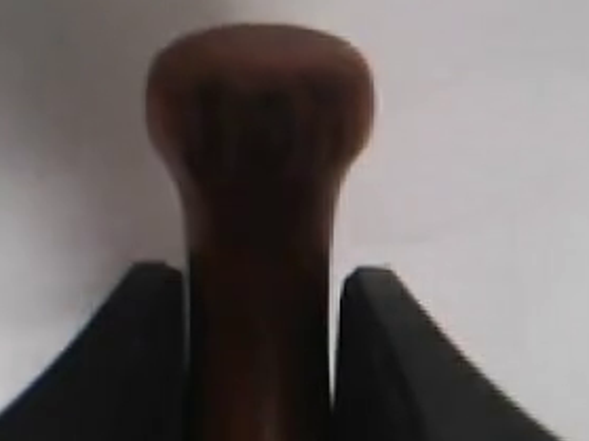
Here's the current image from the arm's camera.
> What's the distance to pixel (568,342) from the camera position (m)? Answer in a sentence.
From the lens, pixel (568,342) is about 0.175 m away.
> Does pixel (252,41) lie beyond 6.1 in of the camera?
No
